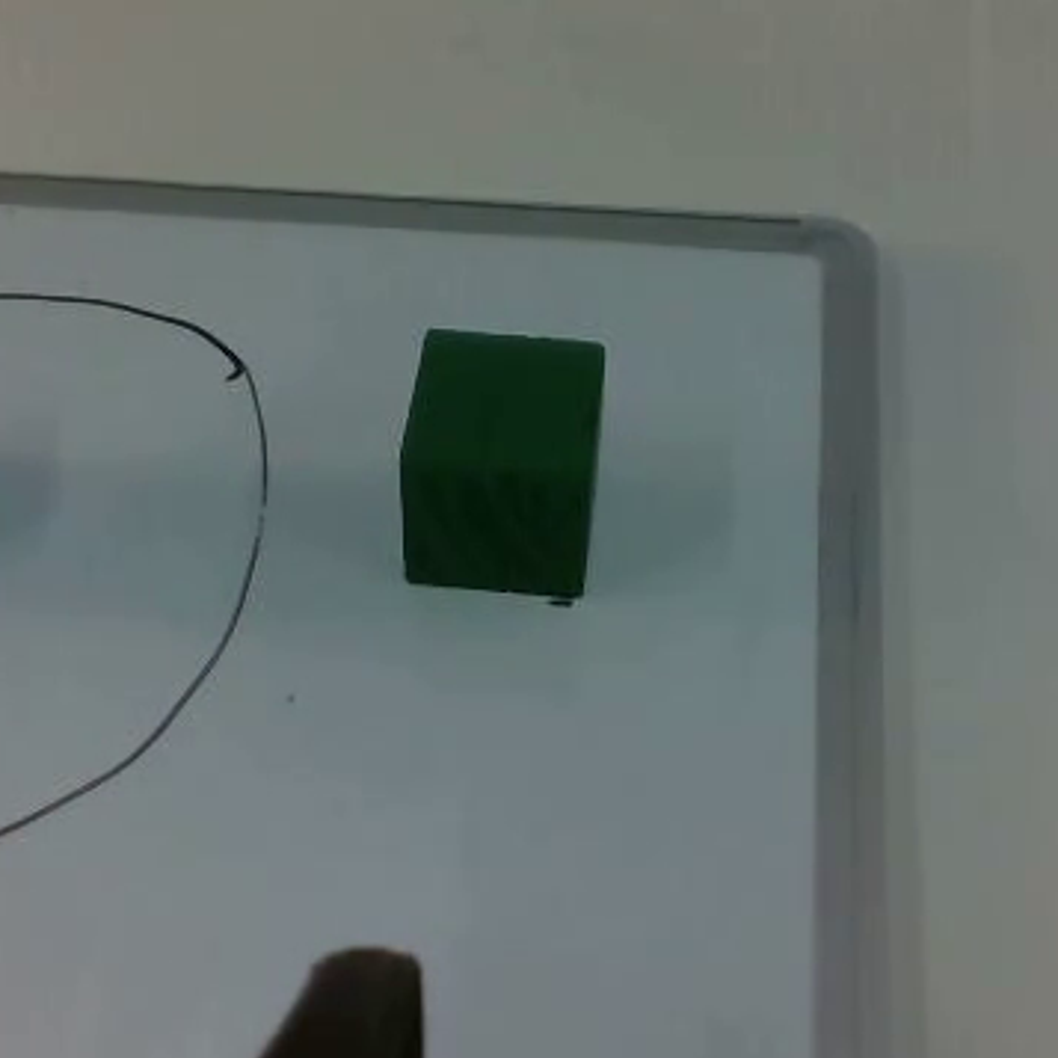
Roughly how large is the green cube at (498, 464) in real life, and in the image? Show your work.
Physical span ≈ 6.7 cm
Opposite edges: (486, 587), (511, 336)
Apparent span = √((511 − 486)² + (587 − 336)²) = 252 px
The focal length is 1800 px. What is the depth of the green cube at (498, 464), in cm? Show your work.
Distance from the camera = focal length × physical span / apparent span = 1800 × 6.7 / 252 = 47.9 cm
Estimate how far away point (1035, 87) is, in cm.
64.2
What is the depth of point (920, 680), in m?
0.471
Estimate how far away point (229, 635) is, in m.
0.479
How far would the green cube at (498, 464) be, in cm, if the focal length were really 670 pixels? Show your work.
Distance from the camera = focal length × physical span / apparent span = 670 × 6.7 / 252 = 17.8 cm
